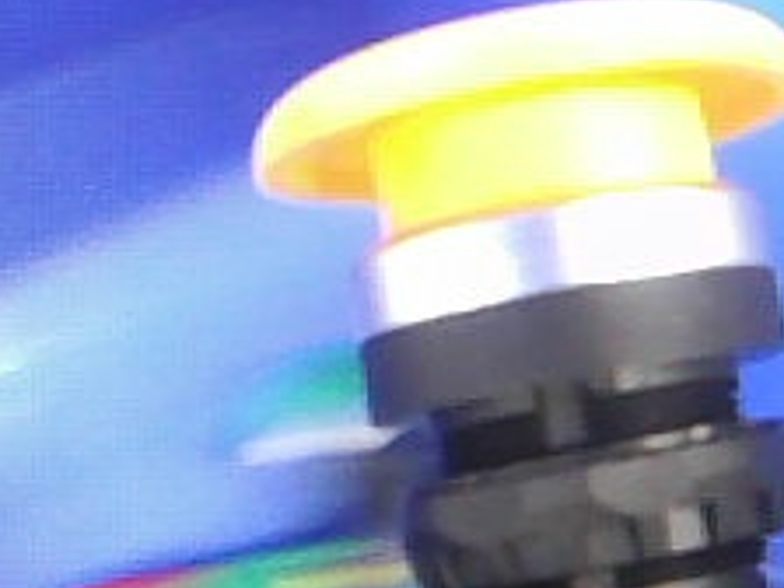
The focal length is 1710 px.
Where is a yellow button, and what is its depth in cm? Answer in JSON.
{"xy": [540, 106], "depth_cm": 10.6}
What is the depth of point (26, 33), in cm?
39.6
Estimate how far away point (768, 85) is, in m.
0.117
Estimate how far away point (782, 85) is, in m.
0.118
